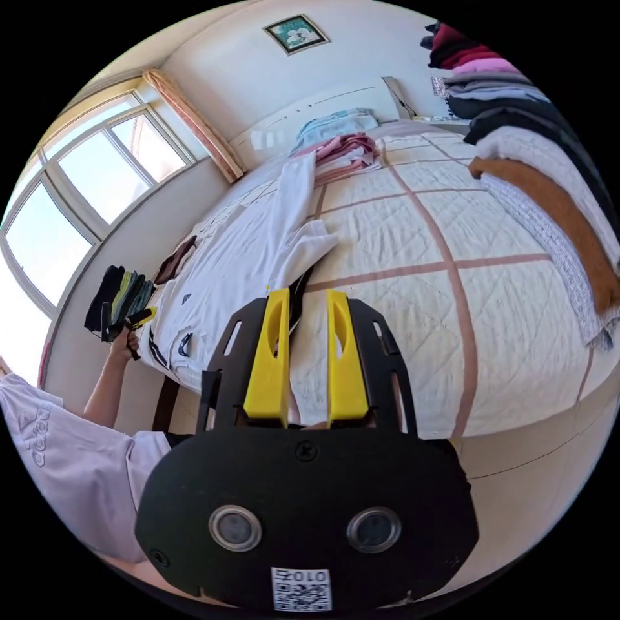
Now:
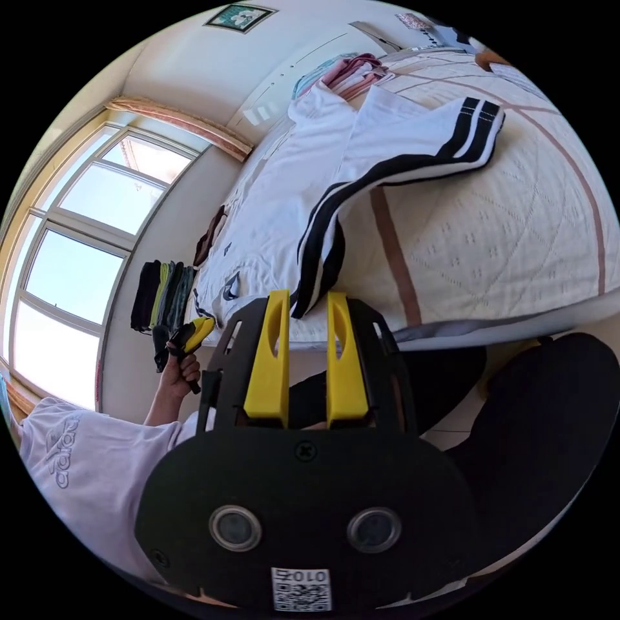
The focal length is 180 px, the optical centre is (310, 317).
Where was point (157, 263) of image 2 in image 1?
[121, 269]
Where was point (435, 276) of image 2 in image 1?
[309, 404]
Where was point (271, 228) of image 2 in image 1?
[222, 312]
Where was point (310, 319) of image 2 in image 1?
hidden
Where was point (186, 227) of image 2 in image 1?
[158, 234]
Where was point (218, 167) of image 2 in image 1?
[207, 182]
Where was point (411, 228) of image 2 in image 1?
[300, 374]
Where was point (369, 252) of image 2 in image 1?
hidden
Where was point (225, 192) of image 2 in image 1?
[204, 211]
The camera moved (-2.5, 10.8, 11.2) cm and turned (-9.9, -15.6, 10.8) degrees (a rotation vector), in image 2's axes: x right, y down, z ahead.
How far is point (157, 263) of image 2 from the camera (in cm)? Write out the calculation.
Same point in image 1: (121, 269)
Lens distortion: too large to triangulate
Estimated depth ≈ 89.7 cm
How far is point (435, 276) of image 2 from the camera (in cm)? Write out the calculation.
Same point in image 1: (309, 404)
Lens distortion: too large to triangulate
Estimated depth ≈ 13.3 cm
